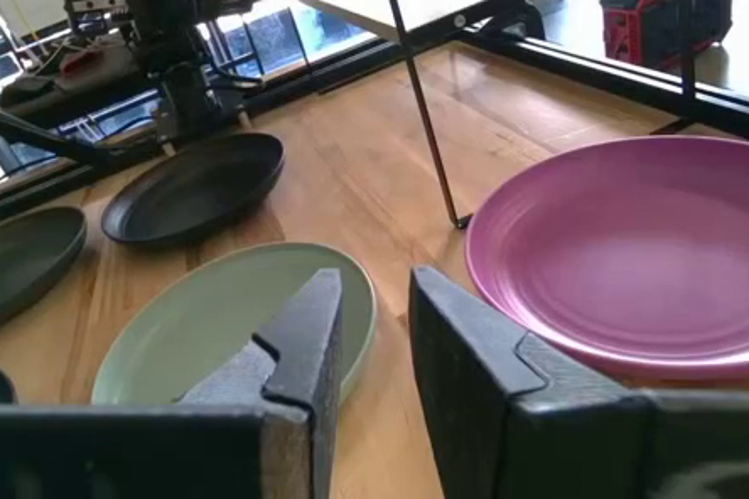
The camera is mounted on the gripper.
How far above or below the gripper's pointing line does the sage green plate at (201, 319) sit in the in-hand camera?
Just 0.167 m down.

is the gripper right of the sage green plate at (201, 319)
yes

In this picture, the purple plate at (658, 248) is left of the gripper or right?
Looks like right.

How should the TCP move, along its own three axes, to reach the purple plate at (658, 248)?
Move 0.185 m right, 0.084 m down and 0.191 m forward.

